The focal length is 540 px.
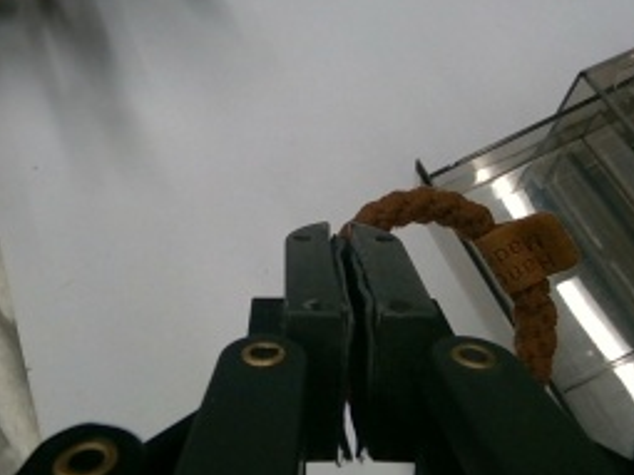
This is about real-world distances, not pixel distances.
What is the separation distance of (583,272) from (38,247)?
0.278 meters

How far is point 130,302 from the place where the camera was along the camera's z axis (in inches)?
10.73

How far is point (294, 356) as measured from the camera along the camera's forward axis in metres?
0.070

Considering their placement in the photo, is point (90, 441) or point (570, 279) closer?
point (90, 441)

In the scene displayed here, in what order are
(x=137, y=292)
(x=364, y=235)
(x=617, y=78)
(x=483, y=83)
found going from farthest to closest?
(x=483, y=83), (x=137, y=292), (x=617, y=78), (x=364, y=235)

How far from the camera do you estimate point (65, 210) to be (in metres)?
0.296

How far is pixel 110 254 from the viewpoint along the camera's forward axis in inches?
11.15

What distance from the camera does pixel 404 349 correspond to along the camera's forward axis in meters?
0.077

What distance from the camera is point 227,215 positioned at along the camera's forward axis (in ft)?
0.934

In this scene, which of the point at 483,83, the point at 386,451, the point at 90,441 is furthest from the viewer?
the point at 483,83

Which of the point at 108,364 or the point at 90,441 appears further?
the point at 108,364

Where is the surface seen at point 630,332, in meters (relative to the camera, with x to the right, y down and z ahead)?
(0.135, 0.041, 0.242)

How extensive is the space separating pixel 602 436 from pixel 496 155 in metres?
0.134

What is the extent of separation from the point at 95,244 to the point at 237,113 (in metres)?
0.108

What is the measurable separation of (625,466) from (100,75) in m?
0.341

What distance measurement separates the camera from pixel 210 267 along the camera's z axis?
27.5 centimetres

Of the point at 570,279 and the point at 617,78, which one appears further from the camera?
the point at 570,279

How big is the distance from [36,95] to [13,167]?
0.052 m

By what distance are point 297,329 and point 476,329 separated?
0.629ft

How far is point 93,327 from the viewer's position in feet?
0.885

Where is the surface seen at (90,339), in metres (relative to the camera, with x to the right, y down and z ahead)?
(-0.115, 0.052, 0.268)

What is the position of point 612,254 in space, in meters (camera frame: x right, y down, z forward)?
(0.133, 0.008, 0.253)

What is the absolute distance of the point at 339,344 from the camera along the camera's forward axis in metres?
0.077
